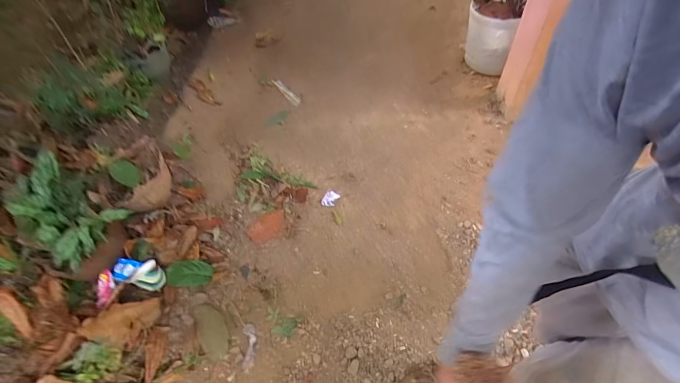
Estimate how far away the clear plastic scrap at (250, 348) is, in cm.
117.0
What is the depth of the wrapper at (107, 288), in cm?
125.4
